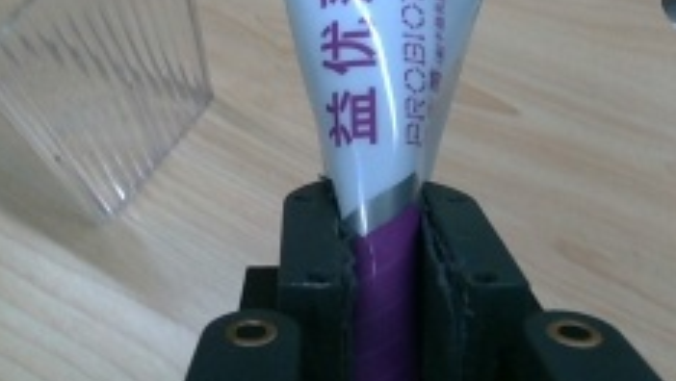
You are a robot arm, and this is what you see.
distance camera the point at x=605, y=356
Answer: 0.067 m.
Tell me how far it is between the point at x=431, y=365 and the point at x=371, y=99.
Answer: 0.037 m.
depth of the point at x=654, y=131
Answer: 0.271 m.
